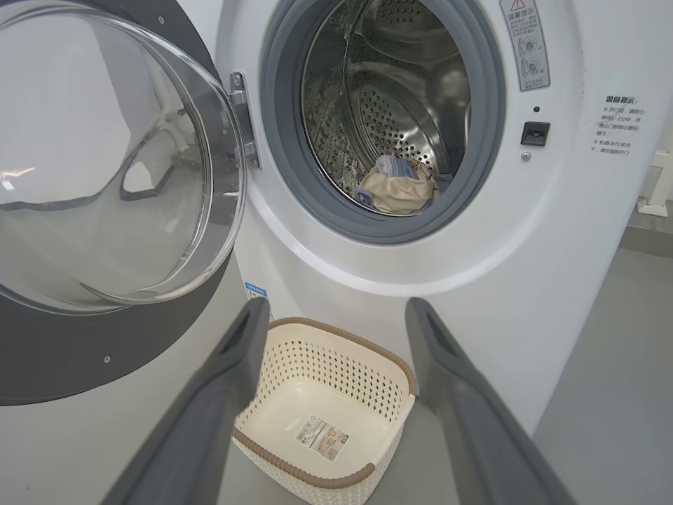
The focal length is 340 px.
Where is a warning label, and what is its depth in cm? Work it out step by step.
Location: (322, 437)
Opposite edges: (303, 425), (342, 449)
Size in pixels = sqrt((342 - 303)^2 + (449 - 425)^2) = 46 px
Actual size: about 7.0 cm
Depth = focal length * actual size / size in pixels = 340 * 7.0 / 46 = 51.7 cm
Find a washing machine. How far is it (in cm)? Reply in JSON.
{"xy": [266, 85], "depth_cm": 45.8}
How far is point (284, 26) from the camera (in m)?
0.400
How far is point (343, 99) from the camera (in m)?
0.714
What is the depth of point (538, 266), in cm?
34.8
